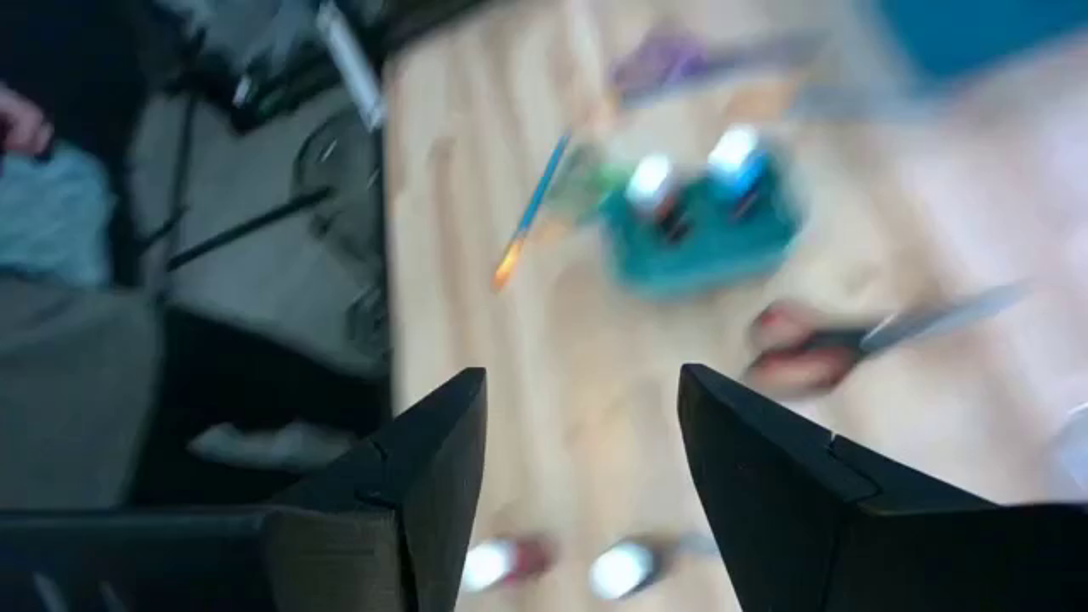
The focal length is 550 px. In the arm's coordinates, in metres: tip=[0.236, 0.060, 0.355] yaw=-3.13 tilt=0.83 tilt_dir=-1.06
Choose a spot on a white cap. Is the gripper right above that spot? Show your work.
White cap: pixel (621, 570)
Spot straight below the gripper: (782, 472)
Gap right in the image ≈ -0.094 m
Gap up in the image ≈ -0.063 m
Image right, in the arm's axes = (cos(yaw), sin(yaw)) = (cos(-3.13), sin(-3.13)) = (-1.000, -0.012)
Image up, in the arm's axes = (-sin(yaw), cos(yaw)) = (0.012, -1.000)
Move = gap right × image right + gap up × image up = -0.094 × (-1.000, -0.012) + (-0.063) × (0.012, -1.000) = (0.093, 0.064) m
New position = tip + move = (0.236, 0.060) + (0.093, 0.064) = (0.329, 0.124) m
Distance to move = √(0.093² + 0.064²) = 0.113 m
Lined up (within 0.02 m)? 0.113 ≥ 0.02, so no
